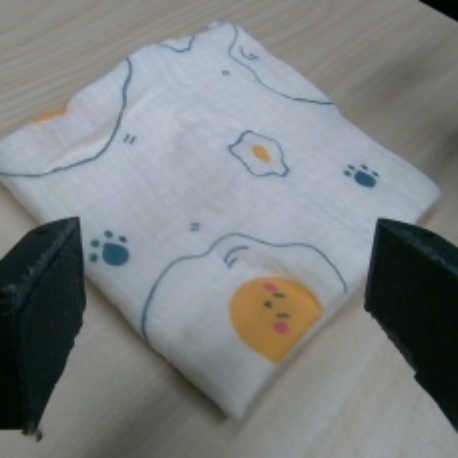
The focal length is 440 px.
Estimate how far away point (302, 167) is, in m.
0.200
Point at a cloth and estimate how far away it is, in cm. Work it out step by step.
Location: (227, 187)
Edges: (92, 83), (338, 306)
Span in the image = √((338 - 92)² + (306 - 83)²) = 332 px
Real span ≈ 14.0 cm
Depth = focal length · real span / span in the image = 440 · 14.0 / 332 = 18.6 cm
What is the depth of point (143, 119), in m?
0.195
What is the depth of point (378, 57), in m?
0.292
